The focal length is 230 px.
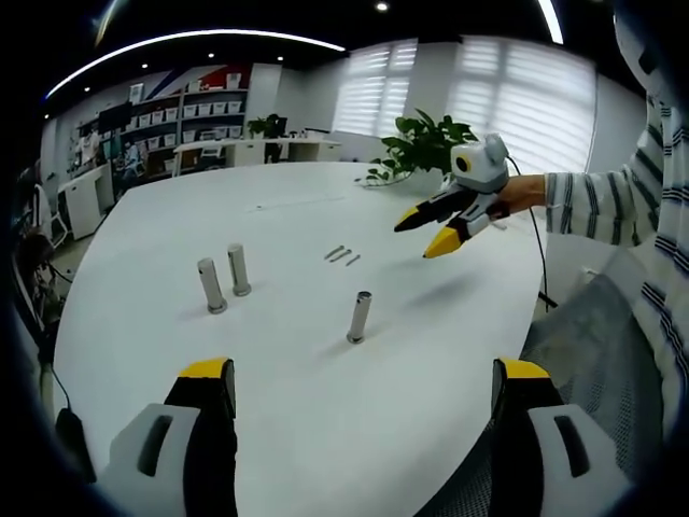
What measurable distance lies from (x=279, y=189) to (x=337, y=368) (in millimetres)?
599

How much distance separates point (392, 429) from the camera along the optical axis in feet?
0.521

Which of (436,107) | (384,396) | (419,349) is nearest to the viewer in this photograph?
(384,396)

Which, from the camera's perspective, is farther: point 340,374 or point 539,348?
point 539,348

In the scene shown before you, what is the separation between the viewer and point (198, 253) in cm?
31.3

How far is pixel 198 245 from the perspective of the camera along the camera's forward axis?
331 millimetres

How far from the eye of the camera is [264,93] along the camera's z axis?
3.746 metres

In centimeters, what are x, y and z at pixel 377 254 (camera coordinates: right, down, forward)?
(3.1, -1.5, 40.7)

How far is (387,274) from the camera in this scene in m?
0.360

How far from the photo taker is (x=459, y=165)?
27.7cm

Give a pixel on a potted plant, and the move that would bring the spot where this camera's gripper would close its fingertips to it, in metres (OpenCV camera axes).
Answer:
[431,141], offset (0.267, -0.521, 0.638)

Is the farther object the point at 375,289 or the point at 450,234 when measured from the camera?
the point at 375,289

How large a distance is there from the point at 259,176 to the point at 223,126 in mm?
4540

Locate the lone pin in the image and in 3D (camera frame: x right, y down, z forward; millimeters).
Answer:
[357,317], at (-2, 53, 220)

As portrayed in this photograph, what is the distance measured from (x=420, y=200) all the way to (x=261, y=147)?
2543 millimetres

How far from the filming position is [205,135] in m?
3.353

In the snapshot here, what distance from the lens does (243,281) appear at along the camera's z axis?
0.257m

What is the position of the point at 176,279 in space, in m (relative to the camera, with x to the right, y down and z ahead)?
(-0.266, 0.023, 0.252)

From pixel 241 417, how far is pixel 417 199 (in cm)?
82.7
